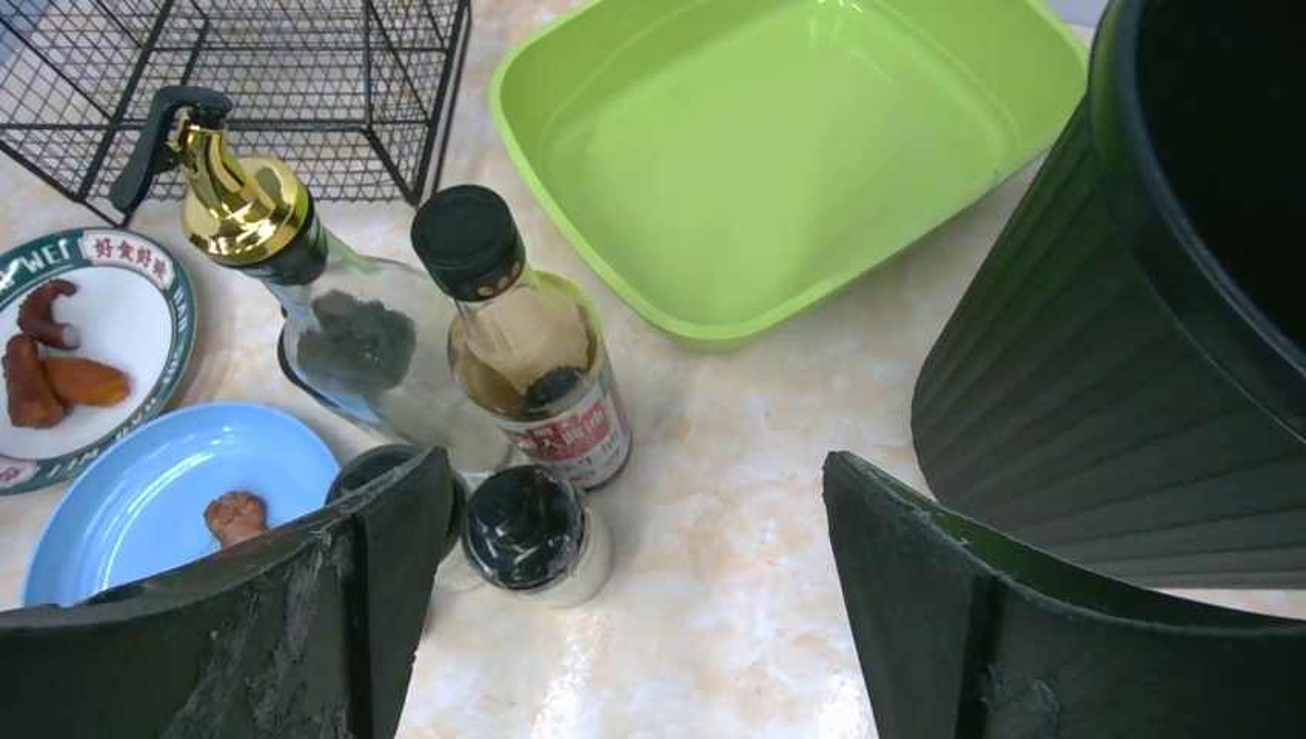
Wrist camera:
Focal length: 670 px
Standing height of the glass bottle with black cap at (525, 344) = 0.249 m
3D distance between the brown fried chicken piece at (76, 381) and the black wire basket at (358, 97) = 0.297 m
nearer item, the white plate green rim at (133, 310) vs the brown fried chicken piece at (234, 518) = The brown fried chicken piece
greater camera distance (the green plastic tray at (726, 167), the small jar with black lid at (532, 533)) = The green plastic tray
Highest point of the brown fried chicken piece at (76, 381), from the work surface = 0.022 m
